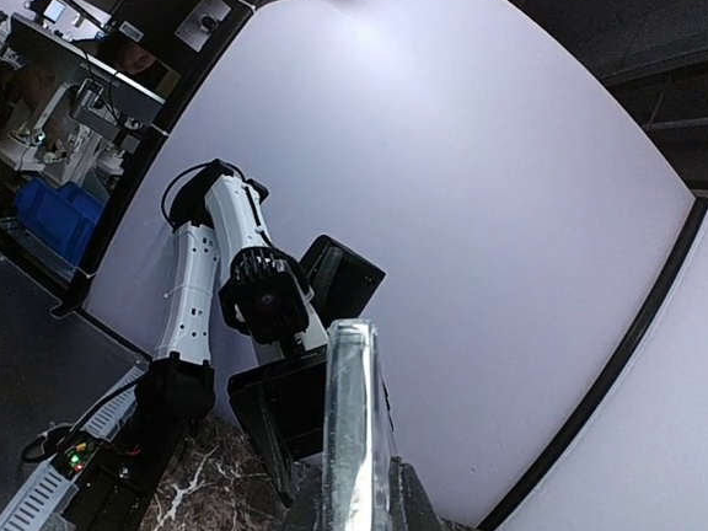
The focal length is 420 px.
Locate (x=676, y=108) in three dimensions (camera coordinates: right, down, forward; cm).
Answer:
(230.4, -112.7, 225.5)

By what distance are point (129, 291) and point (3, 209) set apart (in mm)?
445

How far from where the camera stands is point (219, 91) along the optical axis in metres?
0.636

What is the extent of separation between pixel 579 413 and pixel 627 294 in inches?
11.39

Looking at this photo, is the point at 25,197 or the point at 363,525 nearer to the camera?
the point at 363,525

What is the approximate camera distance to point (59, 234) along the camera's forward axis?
29.22 inches

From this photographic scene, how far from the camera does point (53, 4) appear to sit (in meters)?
2.610

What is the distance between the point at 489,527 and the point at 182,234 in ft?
3.022

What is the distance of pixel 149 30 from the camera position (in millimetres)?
642

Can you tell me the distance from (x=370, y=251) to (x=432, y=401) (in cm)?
32.0

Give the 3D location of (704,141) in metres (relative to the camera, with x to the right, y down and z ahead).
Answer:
(2.522, -0.895, 2.208)

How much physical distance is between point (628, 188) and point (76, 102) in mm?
1149

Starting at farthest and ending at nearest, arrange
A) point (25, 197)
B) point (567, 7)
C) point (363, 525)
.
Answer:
point (567, 7) → point (25, 197) → point (363, 525)

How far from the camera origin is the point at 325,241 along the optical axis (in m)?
0.358

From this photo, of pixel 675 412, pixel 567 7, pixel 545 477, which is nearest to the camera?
pixel 675 412

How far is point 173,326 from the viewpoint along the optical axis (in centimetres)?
48.8

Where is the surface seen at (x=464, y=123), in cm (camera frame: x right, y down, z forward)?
(19.2, -24.9, 69.3)

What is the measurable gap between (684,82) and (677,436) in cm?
297.2

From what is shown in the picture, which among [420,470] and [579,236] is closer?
[579,236]

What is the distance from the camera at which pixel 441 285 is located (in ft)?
2.432

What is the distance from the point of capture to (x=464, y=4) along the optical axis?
0.651m

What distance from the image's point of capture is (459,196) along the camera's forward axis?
715 mm
